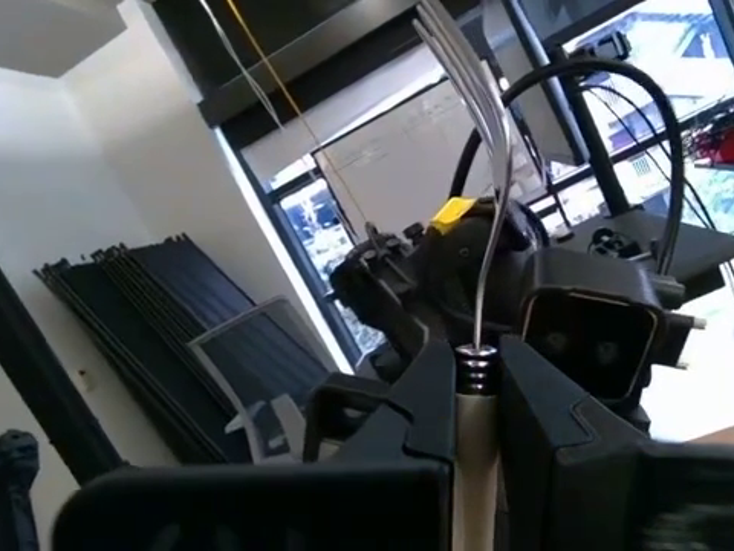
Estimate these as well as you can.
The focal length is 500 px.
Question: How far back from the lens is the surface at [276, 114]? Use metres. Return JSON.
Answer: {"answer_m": 3.31}

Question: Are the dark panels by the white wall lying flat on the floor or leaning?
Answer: Leaning against the wall

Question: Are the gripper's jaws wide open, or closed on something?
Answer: Closed on a handle

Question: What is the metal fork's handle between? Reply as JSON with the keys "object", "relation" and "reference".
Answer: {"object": "fork handle", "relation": "between", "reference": "black gripper jaws"}

